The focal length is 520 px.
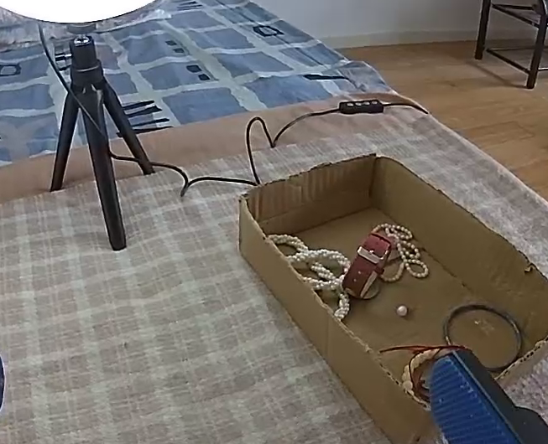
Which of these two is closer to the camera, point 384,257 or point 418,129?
point 384,257

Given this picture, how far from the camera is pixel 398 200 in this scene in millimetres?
514

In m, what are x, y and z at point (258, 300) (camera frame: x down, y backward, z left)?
(0.066, -0.437, 0.012)

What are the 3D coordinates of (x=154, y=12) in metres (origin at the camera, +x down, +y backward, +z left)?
(-0.526, -1.201, 0.290)

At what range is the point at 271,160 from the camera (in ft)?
2.047

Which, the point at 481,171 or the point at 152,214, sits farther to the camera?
the point at 481,171

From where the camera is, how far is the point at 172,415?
343 mm

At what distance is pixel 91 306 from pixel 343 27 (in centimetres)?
179.4

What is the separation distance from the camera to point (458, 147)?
25.94 inches

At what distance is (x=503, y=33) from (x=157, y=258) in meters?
2.283

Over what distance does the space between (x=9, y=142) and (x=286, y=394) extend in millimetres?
547

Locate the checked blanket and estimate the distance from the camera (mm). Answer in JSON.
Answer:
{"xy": [76, 345], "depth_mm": 385}

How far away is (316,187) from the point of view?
1.636 ft

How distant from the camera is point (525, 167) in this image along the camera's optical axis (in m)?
1.301

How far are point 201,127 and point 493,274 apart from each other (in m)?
0.426

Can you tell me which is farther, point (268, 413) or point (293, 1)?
point (293, 1)

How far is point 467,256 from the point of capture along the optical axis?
0.449 meters

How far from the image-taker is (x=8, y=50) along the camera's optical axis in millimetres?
1029
